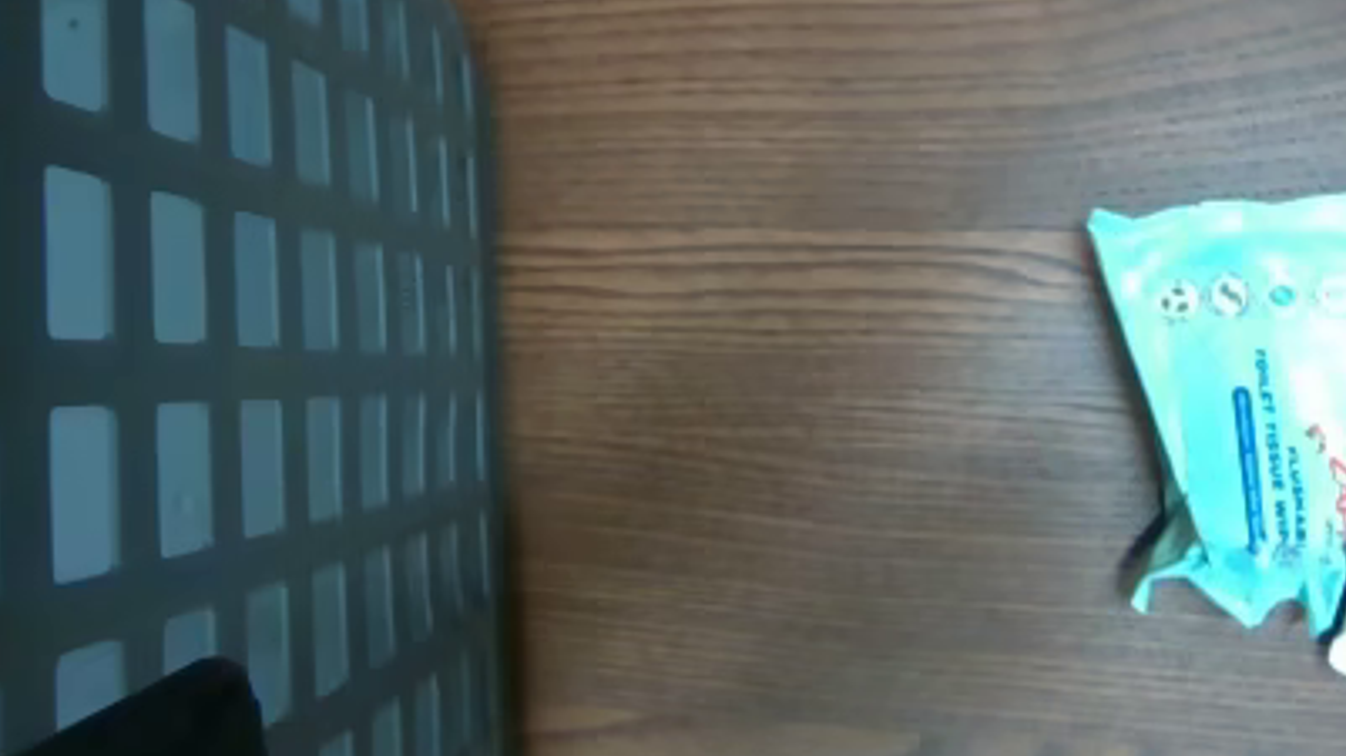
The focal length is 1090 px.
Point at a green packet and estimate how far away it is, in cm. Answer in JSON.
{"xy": [1233, 277], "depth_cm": 32.4}
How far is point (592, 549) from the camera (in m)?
0.372
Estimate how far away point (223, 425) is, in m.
0.202
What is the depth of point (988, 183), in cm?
35.4
